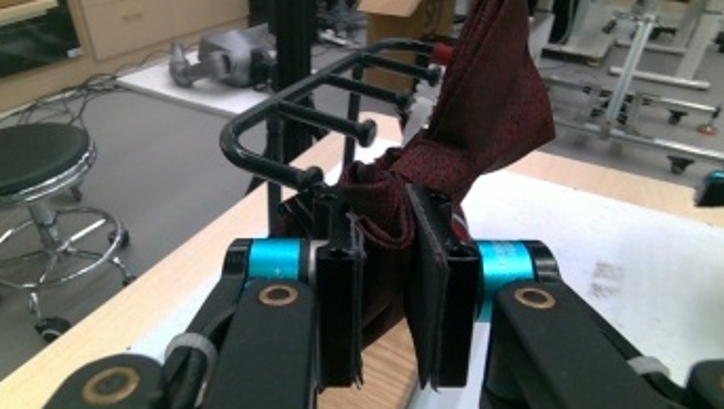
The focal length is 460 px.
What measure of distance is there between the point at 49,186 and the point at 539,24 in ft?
7.447

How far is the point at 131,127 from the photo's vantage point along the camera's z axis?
200.2cm

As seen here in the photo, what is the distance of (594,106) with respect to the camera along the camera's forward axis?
2245 millimetres

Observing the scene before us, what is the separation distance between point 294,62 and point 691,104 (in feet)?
7.057

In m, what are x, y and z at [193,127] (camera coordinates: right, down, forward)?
(-0.766, -0.349, 2.027)

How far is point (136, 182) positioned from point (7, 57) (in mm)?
1100

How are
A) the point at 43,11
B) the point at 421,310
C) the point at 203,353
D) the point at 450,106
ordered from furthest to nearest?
the point at 43,11
the point at 450,106
the point at 421,310
the point at 203,353

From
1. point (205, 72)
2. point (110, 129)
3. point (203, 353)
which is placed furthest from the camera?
point (205, 72)

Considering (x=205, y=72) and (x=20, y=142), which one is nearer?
(x=20, y=142)

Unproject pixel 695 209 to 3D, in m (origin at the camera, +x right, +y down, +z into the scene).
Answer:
(0.376, 0.006, 0.539)

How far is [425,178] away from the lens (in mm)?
126

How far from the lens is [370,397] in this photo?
29.2 centimetres

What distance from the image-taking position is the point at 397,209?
0.347ft

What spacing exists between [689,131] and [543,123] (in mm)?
2610

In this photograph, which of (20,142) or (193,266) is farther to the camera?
(20,142)

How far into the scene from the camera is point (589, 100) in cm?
228.8

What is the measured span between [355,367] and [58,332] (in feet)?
4.049

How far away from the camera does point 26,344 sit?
1.037 meters

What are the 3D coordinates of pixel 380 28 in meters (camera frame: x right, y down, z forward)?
(0.085, -0.821, 2.136)

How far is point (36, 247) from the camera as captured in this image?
125.6 centimetres

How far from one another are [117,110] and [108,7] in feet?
2.238

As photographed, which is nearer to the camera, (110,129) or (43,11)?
(43,11)

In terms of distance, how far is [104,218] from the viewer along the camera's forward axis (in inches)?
50.62
